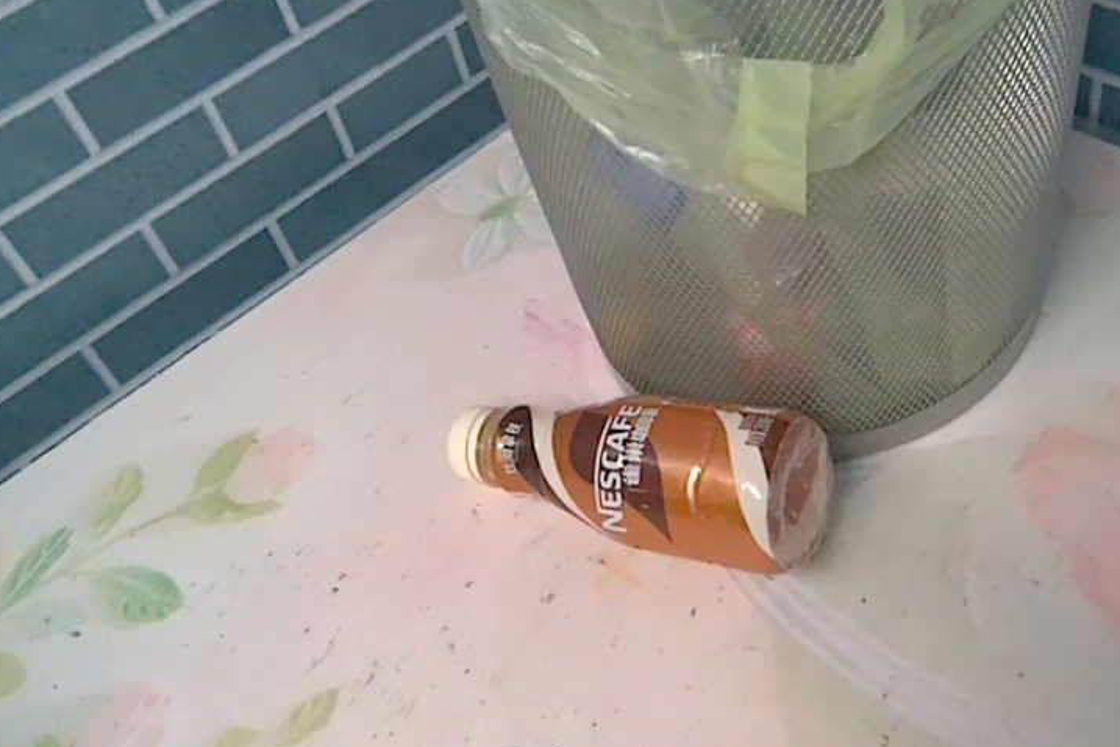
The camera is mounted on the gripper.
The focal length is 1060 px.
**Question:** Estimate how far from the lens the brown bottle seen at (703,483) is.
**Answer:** Its depth is about 38.8cm.

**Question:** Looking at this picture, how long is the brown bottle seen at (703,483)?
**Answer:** I make the brown bottle seen at (703,483) about 16.4cm.

